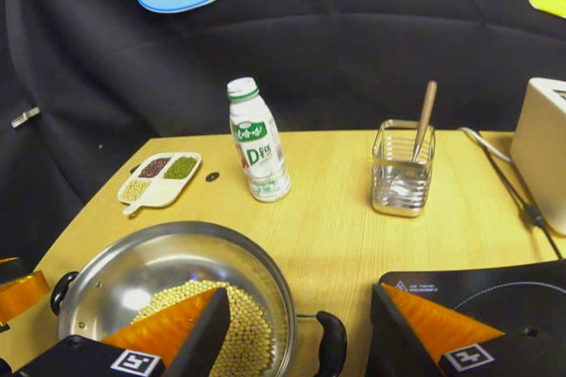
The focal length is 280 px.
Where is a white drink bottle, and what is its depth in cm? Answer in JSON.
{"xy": [249, 116], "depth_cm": 35.3}
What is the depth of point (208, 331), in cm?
10.2
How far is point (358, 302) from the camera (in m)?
0.274
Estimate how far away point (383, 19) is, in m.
0.507
